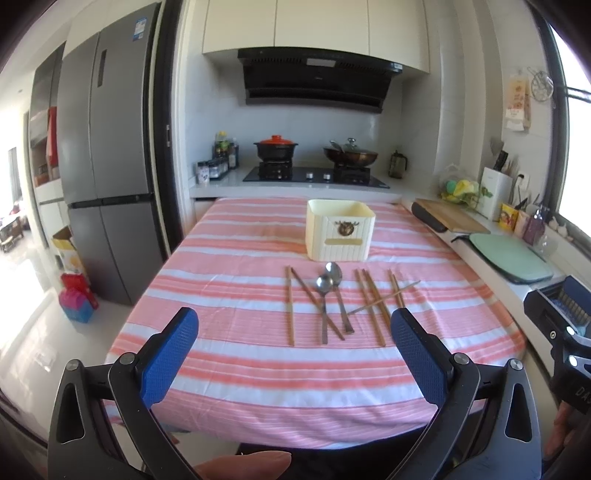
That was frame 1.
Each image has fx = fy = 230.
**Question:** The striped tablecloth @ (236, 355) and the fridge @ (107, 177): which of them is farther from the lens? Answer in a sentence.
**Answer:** It would be the fridge.

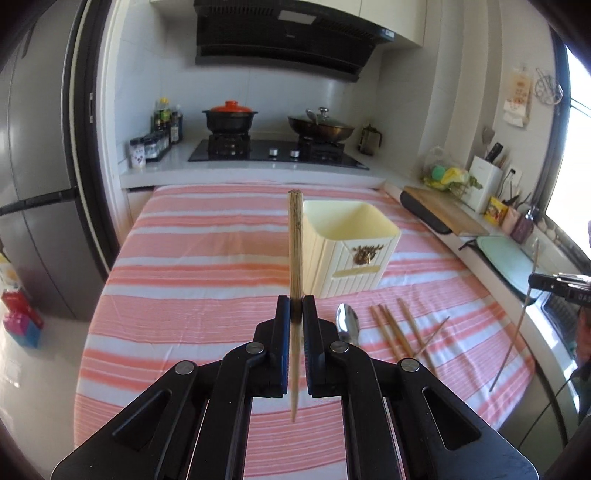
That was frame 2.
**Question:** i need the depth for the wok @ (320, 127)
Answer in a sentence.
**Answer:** It's 86.6 centimeters away.

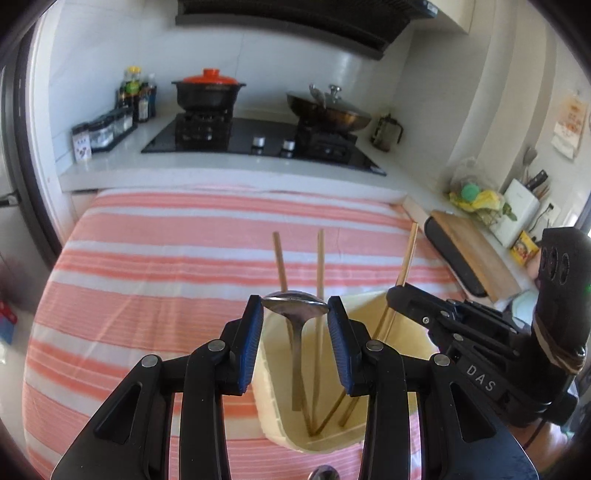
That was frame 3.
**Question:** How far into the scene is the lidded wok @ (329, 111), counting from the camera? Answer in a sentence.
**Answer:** The depth is 59.5 centimeters.

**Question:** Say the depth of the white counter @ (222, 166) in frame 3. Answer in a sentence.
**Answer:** Its depth is about 49.1 centimeters.

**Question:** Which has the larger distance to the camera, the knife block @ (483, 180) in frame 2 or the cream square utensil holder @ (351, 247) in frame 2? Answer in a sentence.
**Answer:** The farther one is the knife block.

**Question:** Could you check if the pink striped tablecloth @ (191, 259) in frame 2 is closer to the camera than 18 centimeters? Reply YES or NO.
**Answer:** NO.

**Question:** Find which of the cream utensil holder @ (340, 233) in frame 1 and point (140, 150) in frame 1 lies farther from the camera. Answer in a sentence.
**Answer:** Point (140, 150) in frame 1 is the farther one.

